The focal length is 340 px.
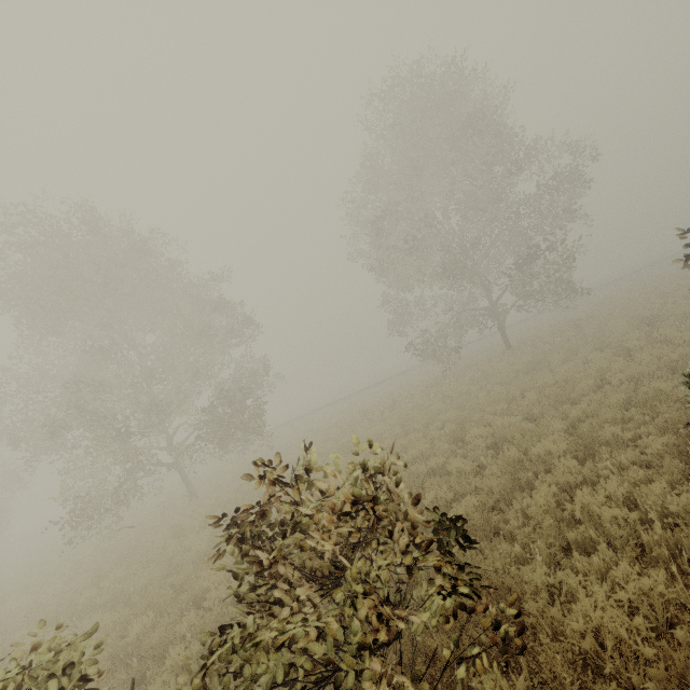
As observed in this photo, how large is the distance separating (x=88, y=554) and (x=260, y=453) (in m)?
11.9

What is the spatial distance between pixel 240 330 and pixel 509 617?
19.7 m

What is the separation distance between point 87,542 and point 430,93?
108 ft

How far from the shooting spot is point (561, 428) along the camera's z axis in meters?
8.15

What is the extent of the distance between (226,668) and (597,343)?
17326mm

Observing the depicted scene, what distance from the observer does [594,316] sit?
22.4 meters

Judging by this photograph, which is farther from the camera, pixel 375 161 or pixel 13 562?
pixel 13 562

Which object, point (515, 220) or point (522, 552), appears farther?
point (515, 220)

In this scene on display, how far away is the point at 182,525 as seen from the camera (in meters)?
14.4

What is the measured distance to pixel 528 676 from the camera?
353 centimetres

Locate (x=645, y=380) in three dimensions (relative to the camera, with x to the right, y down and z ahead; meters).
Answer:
(7.81, 0.91, 8.98)

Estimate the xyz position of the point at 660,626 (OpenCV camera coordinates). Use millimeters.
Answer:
(3262, 2916, 3568)

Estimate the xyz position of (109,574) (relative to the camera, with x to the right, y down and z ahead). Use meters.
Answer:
(-8.52, 8.29, 12.48)

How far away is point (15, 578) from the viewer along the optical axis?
19.9m

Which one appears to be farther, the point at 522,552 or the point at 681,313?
the point at 681,313

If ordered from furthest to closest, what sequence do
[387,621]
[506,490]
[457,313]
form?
[457,313] → [506,490] → [387,621]

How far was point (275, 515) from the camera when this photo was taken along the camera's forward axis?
1095 centimetres

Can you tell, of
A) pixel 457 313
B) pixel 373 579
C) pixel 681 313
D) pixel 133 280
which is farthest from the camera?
pixel 457 313

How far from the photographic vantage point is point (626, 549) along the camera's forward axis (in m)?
4.18

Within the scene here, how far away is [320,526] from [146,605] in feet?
25.6

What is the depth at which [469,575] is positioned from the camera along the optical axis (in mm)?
3176

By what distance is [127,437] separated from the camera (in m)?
14.9
